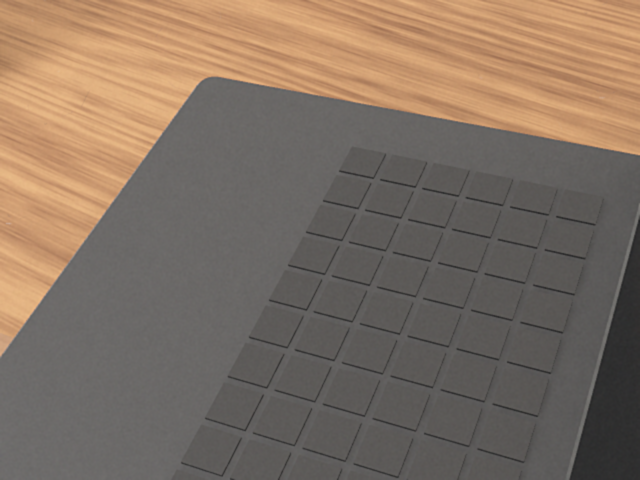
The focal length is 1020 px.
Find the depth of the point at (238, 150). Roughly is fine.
462 millimetres
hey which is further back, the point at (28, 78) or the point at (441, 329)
The point at (28, 78)
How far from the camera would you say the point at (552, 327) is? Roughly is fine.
378 millimetres
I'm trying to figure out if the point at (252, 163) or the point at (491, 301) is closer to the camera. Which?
The point at (491, 301)
